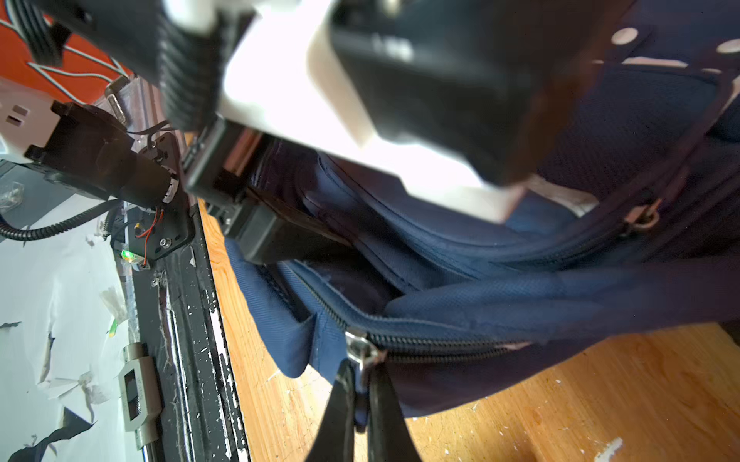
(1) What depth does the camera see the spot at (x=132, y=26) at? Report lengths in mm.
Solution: 69 millimeters
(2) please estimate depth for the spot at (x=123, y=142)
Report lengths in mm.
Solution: 314 millimeters
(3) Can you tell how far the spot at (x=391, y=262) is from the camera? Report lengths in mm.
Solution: 124 millimeters
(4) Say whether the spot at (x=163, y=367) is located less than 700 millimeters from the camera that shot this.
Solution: Yes
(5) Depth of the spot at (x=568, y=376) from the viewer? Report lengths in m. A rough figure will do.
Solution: 0.21 meters
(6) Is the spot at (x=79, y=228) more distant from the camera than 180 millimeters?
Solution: Yes
